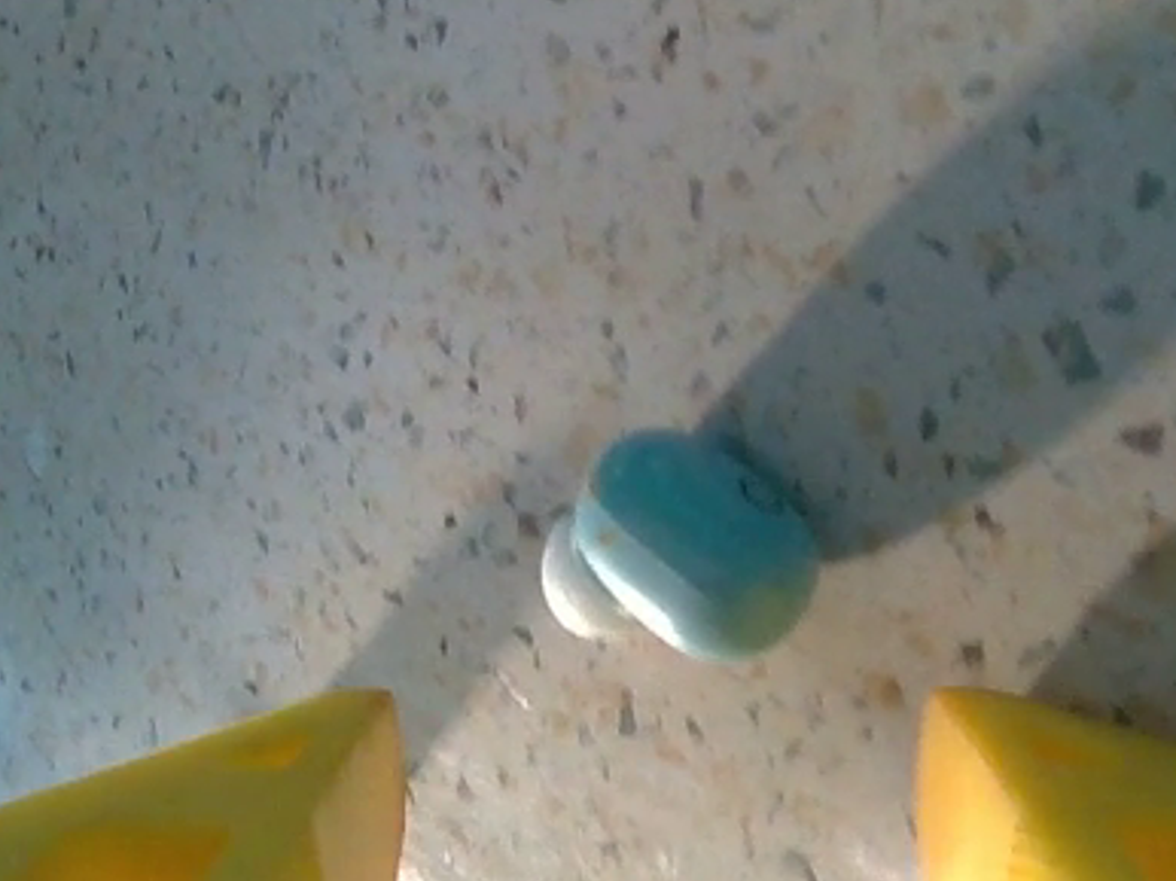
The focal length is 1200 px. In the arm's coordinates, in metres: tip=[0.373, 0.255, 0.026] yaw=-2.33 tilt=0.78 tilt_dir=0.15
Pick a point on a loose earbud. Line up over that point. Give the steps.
Loose earbud: at (690, 550)
Spot straight below the gripper: (765, 697)
Gap right in the image ≈ 0.002 m
Gap up in the image ≈ 0.016 m
Image right, in the arm's axes = (cos(yaw), sin(yaw)) = (cos(-2.33), sin(-2.33)) = (-0.688, -0.725)
Image up, in the arm's axes = (-sin(yaw), cos(yaw)) = (0.725, -0.688)
Move = gap right × image right + gap up × image up = 0.002 × (-0.688, -0.725) + 0.016 × (0.725, -0.688) = (0.010, -0.012) m
Goal = tip + move = (0.373, 0.255) + (0.010, -0.012) = (0.383, 0.243) m
Distance to move = √(0.010² + (-0.012)²) = 0.016 m
Already lined up (within 0.02 m)? 0.016 < 0.02, so yes
